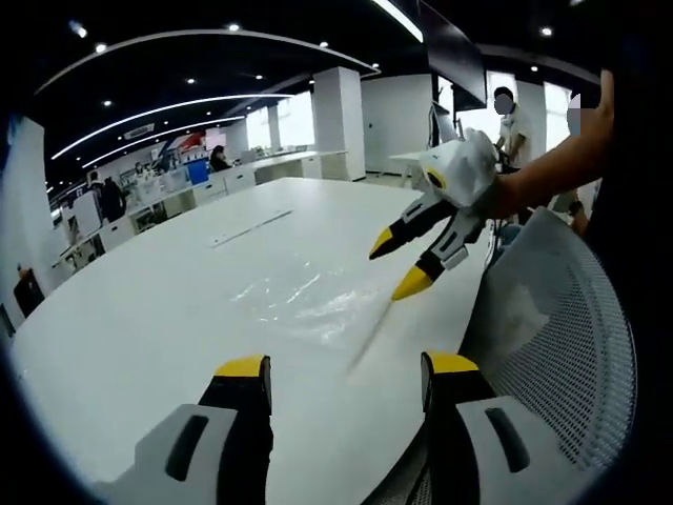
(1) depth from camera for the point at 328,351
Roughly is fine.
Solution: 25 cm
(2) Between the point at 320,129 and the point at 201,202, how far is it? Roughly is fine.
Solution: 338 cm
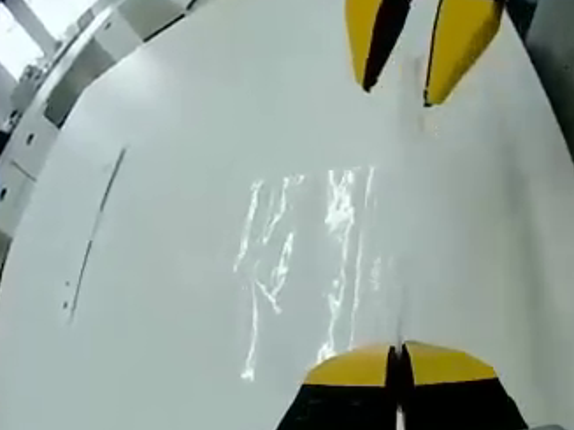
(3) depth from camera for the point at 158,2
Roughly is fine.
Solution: 347 cm
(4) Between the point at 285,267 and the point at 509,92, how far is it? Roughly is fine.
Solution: 23 cm
